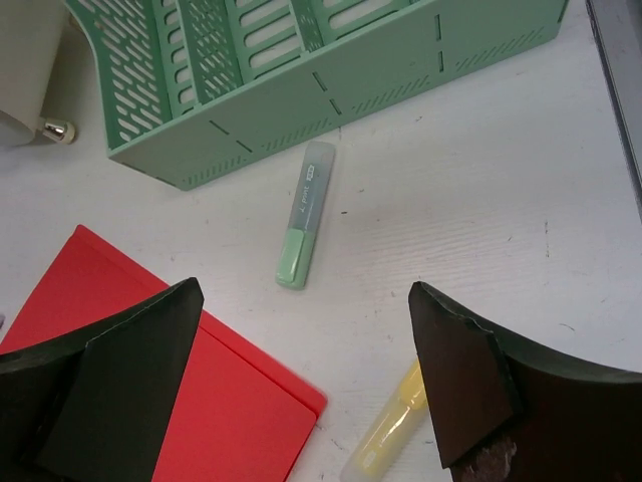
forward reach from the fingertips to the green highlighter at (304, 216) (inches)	5.1
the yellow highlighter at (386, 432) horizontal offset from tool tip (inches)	right: 2.0
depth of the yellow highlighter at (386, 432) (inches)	10.4
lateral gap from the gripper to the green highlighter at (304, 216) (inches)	left: 0.3
